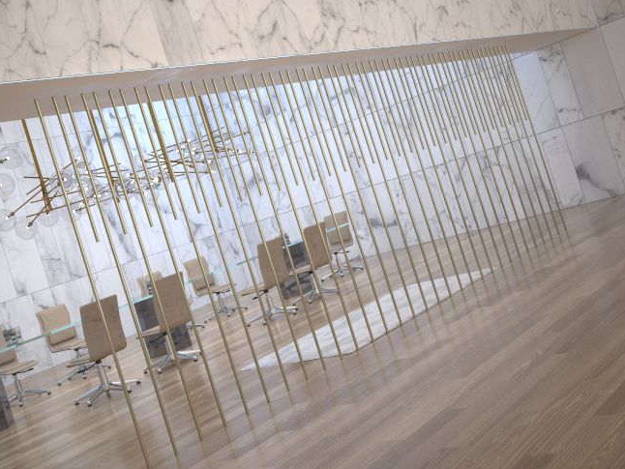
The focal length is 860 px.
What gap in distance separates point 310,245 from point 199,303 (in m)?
5.43

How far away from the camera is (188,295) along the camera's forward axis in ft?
53.6

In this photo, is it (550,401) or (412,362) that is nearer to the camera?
(550,401)

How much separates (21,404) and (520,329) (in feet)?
21.4

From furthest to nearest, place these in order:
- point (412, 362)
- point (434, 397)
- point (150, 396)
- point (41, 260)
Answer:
point (41, 260), point (150, 396), point (412, 362), point (434, 397)

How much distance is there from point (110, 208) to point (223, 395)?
29.3ft

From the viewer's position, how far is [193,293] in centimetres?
1644

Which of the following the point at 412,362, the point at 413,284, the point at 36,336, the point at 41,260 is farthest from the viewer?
the point at 41,260

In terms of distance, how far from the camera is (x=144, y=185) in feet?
34.5

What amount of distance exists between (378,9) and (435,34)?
100 cm

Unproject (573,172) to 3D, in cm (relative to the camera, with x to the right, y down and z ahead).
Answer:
(403, -97, 1367)

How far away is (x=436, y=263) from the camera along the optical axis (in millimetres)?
11775

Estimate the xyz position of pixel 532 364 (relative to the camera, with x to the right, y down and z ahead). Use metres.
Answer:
(1.29, 0.76, 5.21)

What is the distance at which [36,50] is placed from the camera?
5030 millimetres

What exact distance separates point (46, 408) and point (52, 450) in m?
2.56

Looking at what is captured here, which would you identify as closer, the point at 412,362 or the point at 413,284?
the point at 412,362

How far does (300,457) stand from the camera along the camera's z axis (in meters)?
4.70

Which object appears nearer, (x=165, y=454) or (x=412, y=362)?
(x=165, y=454)

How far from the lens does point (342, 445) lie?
185 inches

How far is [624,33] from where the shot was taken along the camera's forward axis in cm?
1277

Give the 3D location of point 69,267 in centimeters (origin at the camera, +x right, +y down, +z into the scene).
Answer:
(-414, 56, 1437)

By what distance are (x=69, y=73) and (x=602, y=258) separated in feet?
17.2

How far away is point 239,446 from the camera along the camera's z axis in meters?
5.32
